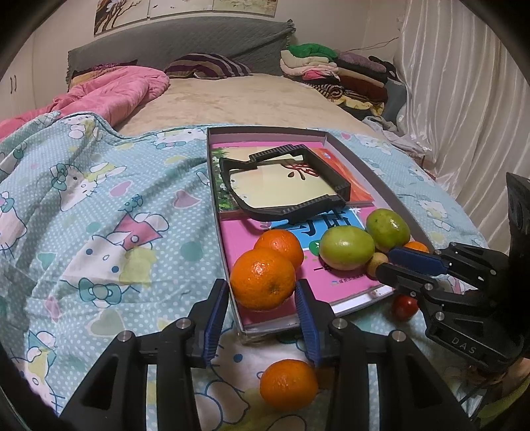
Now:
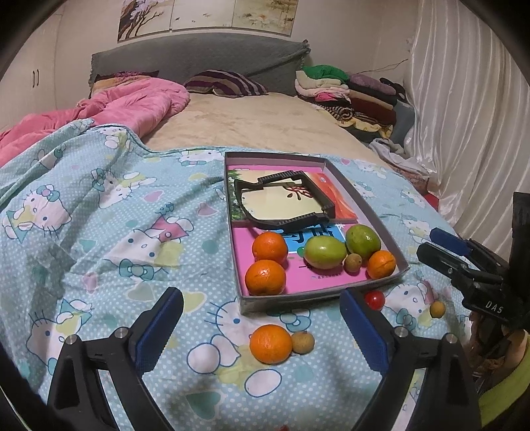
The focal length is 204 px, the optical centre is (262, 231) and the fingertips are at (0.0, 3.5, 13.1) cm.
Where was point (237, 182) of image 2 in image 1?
[224, 161]
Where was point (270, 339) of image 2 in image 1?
[287, 378]
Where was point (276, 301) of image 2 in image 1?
[290, 325]
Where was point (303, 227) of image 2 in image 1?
[312, 215]
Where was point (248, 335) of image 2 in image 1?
[257, 374]
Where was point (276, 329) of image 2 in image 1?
[294, 364]
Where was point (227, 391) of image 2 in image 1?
out of view
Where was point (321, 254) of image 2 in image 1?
[346, 253]
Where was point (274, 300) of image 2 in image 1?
[287, 324]
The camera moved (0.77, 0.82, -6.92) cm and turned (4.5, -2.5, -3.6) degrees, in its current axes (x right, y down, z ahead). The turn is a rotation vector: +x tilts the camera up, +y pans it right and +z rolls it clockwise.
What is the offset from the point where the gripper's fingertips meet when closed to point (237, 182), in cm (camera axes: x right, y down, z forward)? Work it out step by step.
In image 1: (224, 161)
Lens distortion: small
Corrected for the turn = (224, 161) rotated by (-4.5, 2.5, 3.6) degrees = (238, 177)
Parallax in y = 177 − 182 = -5 px, too small to triangulate
Depth by eye ≈ 30.1 cm
Right of the camera ≈ -3.8 cm
Down from the camera ≈ -7.5 cm
From the fingertips = (right, down, depth) − fingertips = (-3.8, -7.5, 30.1) − (0.0, 3.5, 13.1) = (-3.8, -11.0, 17.0) cm
If I closed now, would that point be between the fingertips? no
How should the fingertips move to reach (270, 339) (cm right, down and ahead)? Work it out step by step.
In image 1: (287, 378)
Lens distortion: too large to triangulate
Depth by eye ≈ 15.7 cm
Right of the camera ≈ 0.7 cm
Down from the camera ≈ 9.2 cm
From the fingertips = (right, down, depth) − fingertips = (0.7, 9.2, 15.7) − (0.0, 3.5, 13.1) = (0.7, 5.7, 2.6) cm
If I closed now, would that point be between the fingertips? no
